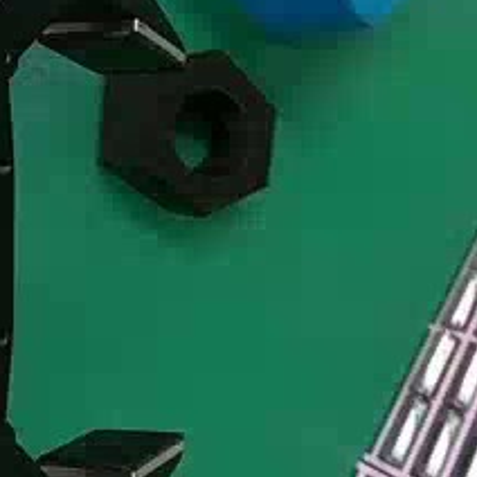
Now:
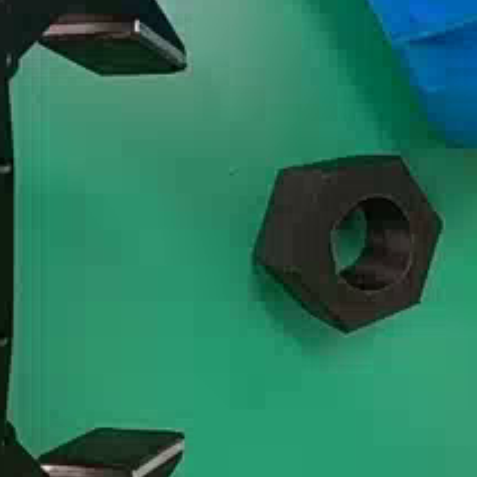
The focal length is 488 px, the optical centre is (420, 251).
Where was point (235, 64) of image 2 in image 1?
out of view
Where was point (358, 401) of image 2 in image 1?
[234, 288]
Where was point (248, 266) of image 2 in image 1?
[94, 168]
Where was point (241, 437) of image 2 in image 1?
[126, 332]
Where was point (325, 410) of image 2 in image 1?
[203, 299]
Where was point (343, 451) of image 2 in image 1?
[229, 333]
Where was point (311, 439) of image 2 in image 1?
[196, 326]
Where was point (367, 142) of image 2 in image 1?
[190, 42]
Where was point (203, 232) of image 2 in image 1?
[35, 142]
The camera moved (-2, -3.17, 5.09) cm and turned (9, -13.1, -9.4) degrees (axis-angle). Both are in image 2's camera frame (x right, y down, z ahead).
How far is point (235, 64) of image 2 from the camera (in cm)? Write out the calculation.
Match in image 1: out of view, so can't triangulate
Depth ≈ 24.7 cm
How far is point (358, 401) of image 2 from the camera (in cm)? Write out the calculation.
Match in image 1: (234, 288)
Lens distortion: small
Without the rotation = (234, 288) rotated by (-9, 13.1, 9.4) degrees = (341, 341)
Shift in y = 341 - 401 = -60 px
Pixels from centre = 341 - 251 = 90 px
Depth = (focal length × move down - pixels from centre × move ahead) / shift = (488 × (-3.17) - 90 × 5.09) / (-60) = (-1546.96 - 458.1) / (-60) = -2005.06 / (-60) = 33.4 cm
